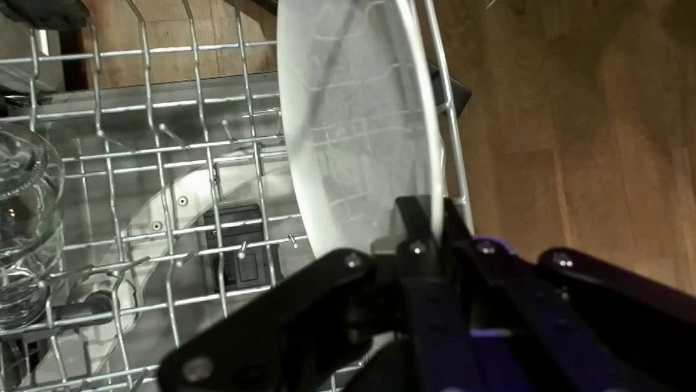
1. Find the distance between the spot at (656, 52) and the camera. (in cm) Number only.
114
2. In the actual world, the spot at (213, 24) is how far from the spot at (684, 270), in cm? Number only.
125
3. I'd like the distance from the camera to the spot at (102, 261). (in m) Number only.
0.42
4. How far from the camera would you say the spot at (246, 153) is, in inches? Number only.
17
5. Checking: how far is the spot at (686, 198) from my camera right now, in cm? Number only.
115
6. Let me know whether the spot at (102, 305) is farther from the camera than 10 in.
yes
